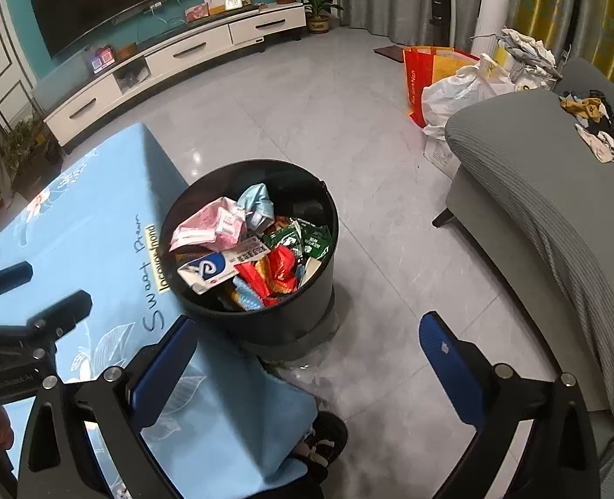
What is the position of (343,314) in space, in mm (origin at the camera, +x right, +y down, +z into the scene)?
(94, 167, 676)

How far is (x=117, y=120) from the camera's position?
1372 mm

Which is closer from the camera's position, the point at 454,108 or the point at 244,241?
the point at 244,241

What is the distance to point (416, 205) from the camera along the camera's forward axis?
81.7cm

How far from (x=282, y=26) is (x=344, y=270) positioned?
1.87 metres

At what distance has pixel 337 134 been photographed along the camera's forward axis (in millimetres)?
1018

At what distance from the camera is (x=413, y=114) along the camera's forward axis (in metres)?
1.02

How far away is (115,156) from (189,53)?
148.4 centimetres

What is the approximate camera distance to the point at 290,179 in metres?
0.36

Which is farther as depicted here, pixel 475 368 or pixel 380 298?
pixel 380 298

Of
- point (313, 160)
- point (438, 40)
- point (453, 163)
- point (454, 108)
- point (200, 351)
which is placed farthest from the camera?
point (438, 40)

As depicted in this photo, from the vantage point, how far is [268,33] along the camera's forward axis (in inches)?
58.31

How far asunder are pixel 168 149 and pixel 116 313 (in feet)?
3.53

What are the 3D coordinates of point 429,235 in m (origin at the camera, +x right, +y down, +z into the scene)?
(0.373, -0.040, 0.760)

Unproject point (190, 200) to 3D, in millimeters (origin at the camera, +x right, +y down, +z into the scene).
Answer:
(-162, -67, 346)

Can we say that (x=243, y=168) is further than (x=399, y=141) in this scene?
No

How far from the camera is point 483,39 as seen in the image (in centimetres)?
84.1

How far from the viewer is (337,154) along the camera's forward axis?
0.96 m

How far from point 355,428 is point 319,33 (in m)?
2.59

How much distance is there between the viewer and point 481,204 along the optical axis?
1.752 ft

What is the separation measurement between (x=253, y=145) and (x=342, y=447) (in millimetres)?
1066

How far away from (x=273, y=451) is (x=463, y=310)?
623 mm

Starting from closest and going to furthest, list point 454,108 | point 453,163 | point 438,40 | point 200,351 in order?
point 200,351, point 454,108, point 453,163, point 438,40
